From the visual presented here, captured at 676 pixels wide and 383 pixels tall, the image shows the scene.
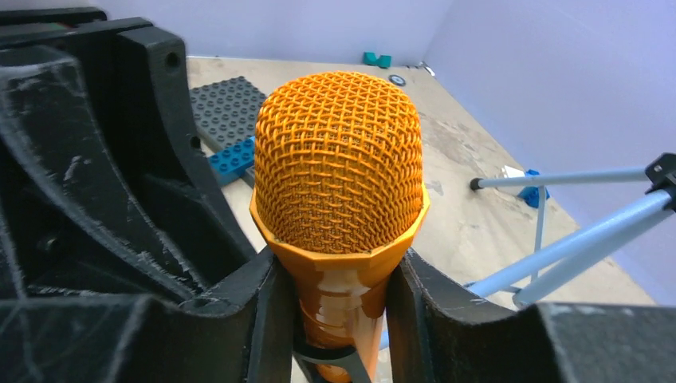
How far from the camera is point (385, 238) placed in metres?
0.085

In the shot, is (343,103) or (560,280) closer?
(343,103)

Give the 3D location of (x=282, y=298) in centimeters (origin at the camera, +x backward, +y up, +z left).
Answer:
(-10.1, -3.0, 1.8)

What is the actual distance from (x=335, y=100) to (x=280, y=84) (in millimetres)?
560

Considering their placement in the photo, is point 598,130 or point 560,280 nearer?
point 560,280

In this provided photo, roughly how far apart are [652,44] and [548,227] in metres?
0.316

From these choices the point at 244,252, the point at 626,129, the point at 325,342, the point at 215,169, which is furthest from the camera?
the point at 626,129

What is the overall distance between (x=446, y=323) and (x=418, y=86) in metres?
0.774

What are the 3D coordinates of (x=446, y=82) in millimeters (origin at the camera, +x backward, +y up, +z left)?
(-852, 280, -251)

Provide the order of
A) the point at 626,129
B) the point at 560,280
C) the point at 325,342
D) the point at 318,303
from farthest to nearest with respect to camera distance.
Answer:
the point at 626,129, the point at 560,280, the point at 325,342, the point at 318,303

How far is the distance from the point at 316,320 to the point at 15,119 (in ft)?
0.310

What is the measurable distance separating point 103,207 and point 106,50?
5.1cm

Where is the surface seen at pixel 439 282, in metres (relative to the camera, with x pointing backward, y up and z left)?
(-0.089, -0.022, -0.025)

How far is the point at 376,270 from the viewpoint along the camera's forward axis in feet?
0.298

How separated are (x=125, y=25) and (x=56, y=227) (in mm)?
70

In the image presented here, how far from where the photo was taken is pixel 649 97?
53.3cm

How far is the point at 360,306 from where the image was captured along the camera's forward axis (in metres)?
0.106

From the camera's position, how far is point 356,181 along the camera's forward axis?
0.075 metres

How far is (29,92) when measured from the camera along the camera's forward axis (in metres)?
0.078

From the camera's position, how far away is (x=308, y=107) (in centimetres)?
7.9

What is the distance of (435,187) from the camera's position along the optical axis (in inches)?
21.37

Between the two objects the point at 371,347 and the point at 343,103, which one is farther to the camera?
the point at 371,347

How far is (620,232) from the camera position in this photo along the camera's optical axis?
0.280 m
